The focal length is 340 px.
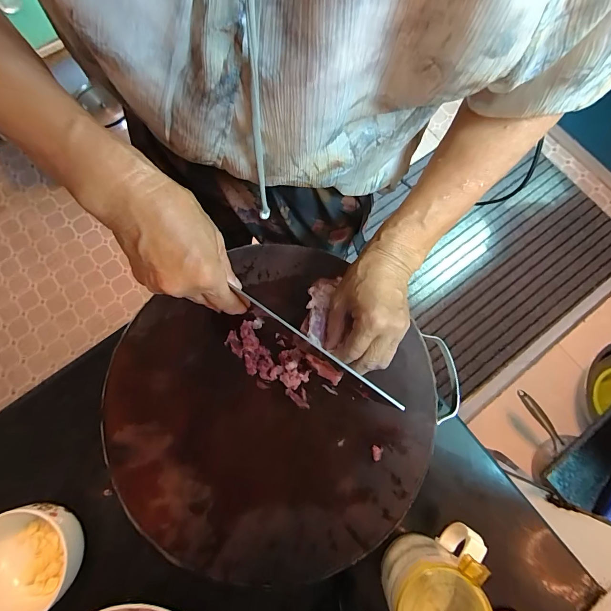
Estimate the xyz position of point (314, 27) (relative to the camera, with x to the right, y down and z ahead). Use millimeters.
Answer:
(4, -135, 166)

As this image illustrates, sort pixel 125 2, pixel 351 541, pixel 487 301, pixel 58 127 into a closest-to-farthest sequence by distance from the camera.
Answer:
pixel 125 2 → pixel 58 127 → pixel 351 541 → pixel 487 301

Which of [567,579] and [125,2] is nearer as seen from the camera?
[125,2]

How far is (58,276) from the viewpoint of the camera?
1279 mm

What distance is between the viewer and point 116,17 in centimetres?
17.2

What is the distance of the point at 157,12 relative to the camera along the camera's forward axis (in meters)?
0.173

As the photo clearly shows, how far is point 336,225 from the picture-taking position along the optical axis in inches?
16.82

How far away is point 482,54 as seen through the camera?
165mm

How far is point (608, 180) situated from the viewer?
1.370 m

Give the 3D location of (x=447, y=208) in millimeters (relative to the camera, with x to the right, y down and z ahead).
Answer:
(135, -92, 325)

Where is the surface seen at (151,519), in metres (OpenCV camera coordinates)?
(-0.160, 0.222, 0.354)

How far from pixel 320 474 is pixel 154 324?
0.254 metres

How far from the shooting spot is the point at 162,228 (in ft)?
0.797

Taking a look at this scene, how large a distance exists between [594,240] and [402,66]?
157.6 cm

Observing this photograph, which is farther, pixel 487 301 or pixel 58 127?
pixel 487 301

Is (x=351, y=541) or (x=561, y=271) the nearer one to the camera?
(x=351, y=541)

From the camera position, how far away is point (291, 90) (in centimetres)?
19.5

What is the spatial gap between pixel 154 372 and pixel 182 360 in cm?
3.4

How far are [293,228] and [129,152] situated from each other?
22.2 centimetres

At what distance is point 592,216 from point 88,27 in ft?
5.628

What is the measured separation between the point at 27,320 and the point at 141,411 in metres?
1.192

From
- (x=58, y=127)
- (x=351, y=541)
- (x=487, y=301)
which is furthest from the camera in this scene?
(x=487, y=301)

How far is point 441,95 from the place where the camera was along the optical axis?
0.194m
